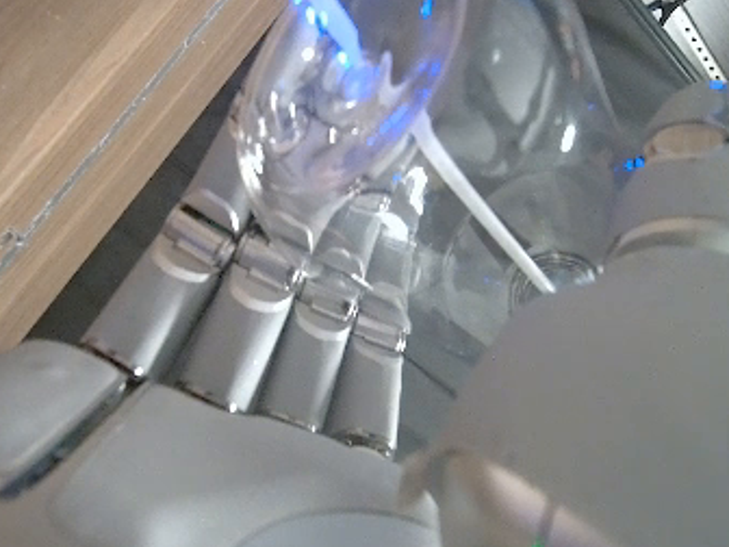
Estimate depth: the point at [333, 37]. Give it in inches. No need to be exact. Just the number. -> 4
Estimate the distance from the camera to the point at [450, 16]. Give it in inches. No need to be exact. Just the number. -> 4
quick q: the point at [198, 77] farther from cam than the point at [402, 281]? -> yes
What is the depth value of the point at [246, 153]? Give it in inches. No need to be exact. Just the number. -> 4
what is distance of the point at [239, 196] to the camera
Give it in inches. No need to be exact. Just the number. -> 4
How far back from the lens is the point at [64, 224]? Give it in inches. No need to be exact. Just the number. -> 15
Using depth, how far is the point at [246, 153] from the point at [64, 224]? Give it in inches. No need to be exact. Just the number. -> 14
